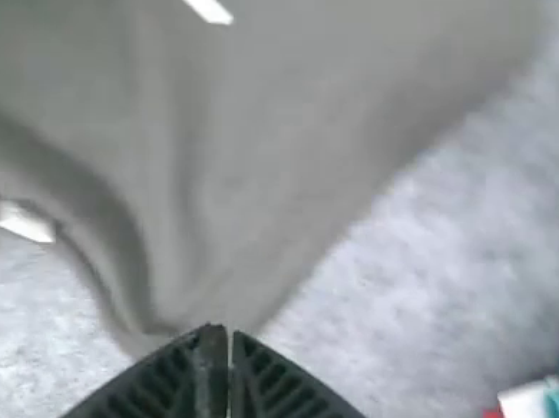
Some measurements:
Estimate how far from the lens the point at (384, 358) is.
(A) 0.242 m
(B) 0.403 m
(C) 0.671 m
(D) 0.145 m
A
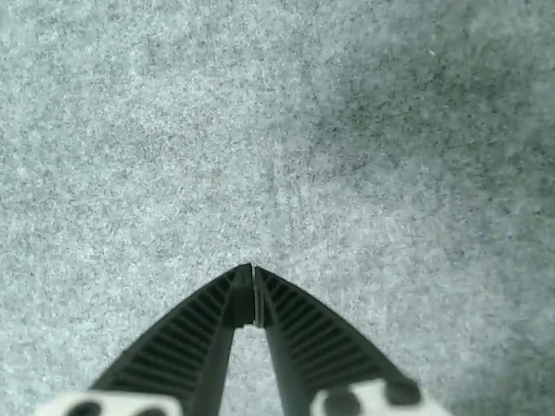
Estimate how far from the lens the point at (298, 42) is.
(A) 0.184 m
(B) 0.320 m
(C) 0.557 m
(D) 0.970 m
A
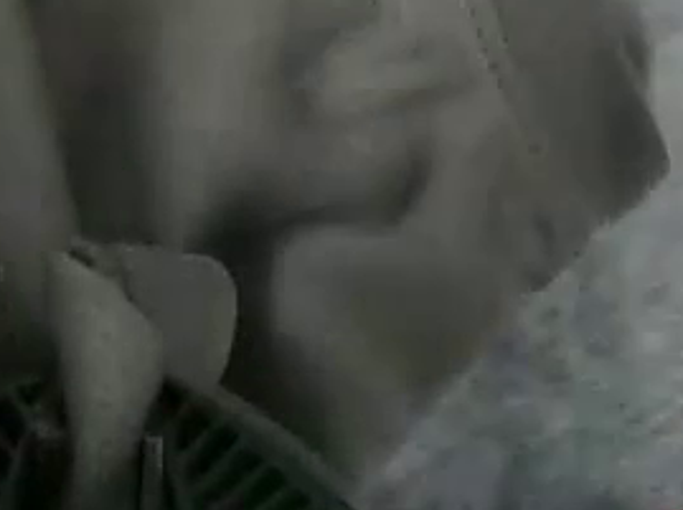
Estimate how far from the lens the point at (671, 447) is.
(A) 0.097 m
(B) 0.195 m
(C) 0.277 m
(D) 0.137 m
C
